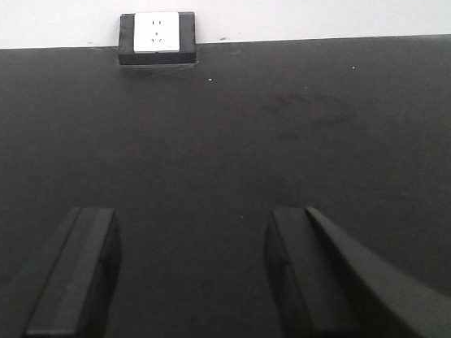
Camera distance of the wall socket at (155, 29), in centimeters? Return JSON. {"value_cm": 75.7}
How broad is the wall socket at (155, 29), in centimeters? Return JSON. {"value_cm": 8.4}
